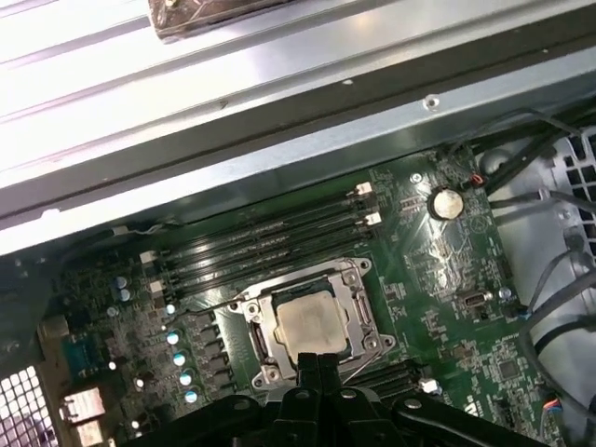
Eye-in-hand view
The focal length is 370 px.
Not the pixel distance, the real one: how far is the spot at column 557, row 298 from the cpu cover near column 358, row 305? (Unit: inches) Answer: roughly 4.5 inches
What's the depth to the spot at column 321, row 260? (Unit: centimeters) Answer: roughly 25.3 centimeters
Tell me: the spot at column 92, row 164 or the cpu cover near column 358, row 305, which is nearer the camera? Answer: the spot at column 92, row 164
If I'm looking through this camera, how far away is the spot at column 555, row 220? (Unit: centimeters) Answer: roughly 26.9 centimeters
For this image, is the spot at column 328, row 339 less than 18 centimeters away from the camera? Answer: no
